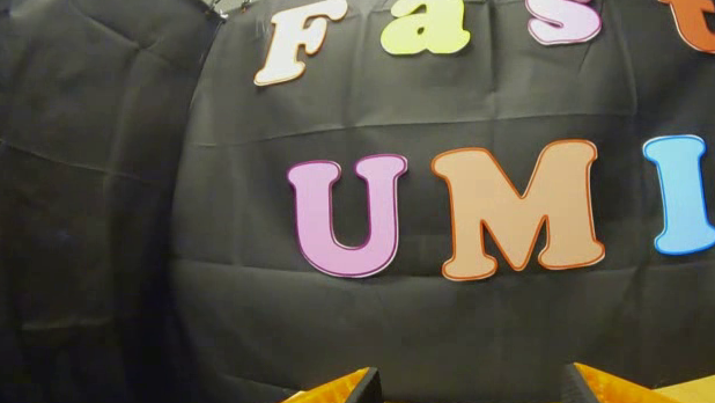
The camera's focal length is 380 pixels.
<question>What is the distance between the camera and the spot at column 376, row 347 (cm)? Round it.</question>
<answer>The distance from the camera to the spot at column 376, row 347 is 75cm.</answer>
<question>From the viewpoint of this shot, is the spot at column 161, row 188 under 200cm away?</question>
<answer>Yep.</answer>
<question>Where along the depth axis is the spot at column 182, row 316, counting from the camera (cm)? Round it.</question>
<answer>The spot at column 182, row 316 has a depth from the camera of 96cm.</answer>
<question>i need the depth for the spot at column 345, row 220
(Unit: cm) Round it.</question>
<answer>From the lens, the spot at column 345, row 220 is about 81cm away.</answer>
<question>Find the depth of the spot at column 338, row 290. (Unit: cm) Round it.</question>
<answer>The camera is separated from the spot at column 338, row 290 by 80cm.</answer>
